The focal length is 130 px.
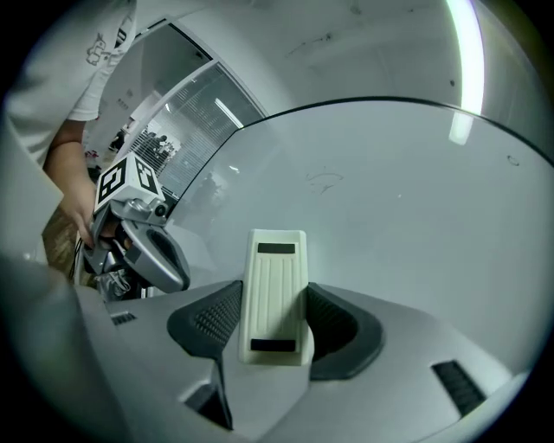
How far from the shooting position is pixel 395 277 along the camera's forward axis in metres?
0.081

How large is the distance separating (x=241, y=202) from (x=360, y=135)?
0.242 meters

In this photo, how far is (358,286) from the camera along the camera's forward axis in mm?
94

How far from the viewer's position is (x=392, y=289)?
0.078m

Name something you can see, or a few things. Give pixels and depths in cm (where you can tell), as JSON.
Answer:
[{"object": "scribble", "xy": [325, 180], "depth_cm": 16.5}, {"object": "ribbed eraser", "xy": [275, 285], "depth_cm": 10.7}, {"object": "whiteboard", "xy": [407, 233]}]

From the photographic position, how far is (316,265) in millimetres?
123

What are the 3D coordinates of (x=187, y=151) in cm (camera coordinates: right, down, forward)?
(-94.6, -71.0, 110.9)

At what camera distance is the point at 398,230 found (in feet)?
0.310

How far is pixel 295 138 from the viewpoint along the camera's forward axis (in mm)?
261

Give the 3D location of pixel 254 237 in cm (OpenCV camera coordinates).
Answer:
(-2.3, 1.7, 12.3)

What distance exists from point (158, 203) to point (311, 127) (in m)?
0.322

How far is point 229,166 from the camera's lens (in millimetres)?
398

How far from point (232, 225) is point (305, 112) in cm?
36.8

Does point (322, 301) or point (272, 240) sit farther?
point (272, 240)

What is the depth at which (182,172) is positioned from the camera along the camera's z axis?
45.50 inches

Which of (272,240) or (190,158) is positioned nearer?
(272,240)

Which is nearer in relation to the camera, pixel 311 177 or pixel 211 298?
pixel 211 298

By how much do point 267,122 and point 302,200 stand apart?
0.455 m
